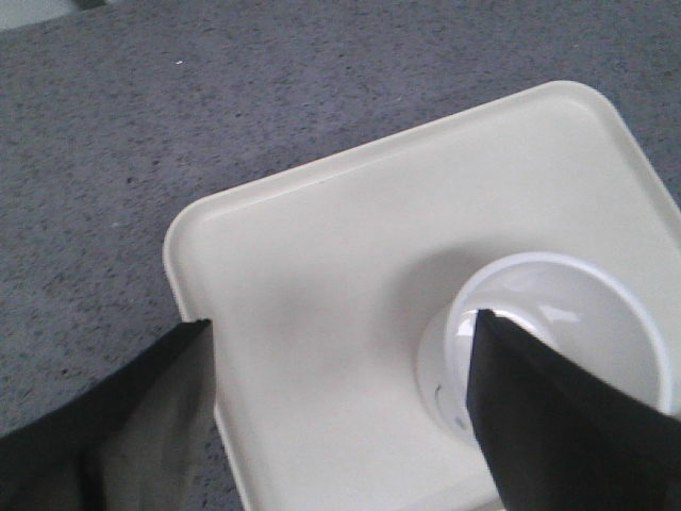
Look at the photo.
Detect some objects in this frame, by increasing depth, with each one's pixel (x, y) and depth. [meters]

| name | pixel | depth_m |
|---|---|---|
| white cup | [574, 307] | 0.253 |
| white tray | [320, 282] | 0.310 |

